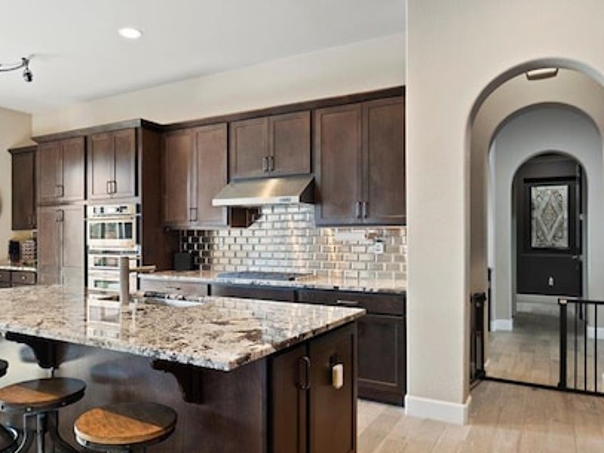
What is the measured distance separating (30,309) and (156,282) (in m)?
2.40

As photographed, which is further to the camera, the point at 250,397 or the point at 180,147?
the point at 180,147

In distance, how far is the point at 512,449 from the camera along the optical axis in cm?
282

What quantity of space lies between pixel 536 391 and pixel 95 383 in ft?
11.4

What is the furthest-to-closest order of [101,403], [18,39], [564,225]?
[564,225]
[18,39]
[101,403]

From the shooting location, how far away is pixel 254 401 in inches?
66.1

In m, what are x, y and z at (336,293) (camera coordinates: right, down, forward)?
(0.26, 0.54, 3.67)

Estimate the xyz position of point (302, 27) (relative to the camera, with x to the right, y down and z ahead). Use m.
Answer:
(-0.01, -1.70, 4.03)

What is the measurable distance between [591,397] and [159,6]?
456 cm

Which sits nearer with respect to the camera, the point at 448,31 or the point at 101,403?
the point at 101,403

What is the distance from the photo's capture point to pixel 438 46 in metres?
3.38

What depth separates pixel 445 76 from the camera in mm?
3345

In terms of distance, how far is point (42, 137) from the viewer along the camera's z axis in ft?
18.1

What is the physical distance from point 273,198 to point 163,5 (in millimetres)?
1763

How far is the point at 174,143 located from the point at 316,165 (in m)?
1.82

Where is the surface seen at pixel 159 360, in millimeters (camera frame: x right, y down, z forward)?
(-534, 499, 1667)

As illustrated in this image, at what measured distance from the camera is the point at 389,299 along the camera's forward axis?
352 cm

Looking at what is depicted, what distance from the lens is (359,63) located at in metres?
4.42

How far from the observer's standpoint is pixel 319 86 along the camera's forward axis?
460 cm

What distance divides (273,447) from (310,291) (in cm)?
209

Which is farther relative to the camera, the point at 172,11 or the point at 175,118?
the point at 175,118

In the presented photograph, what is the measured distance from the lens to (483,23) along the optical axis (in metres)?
3.25

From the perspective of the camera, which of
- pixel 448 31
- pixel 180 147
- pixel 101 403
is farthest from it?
pixel 180 147
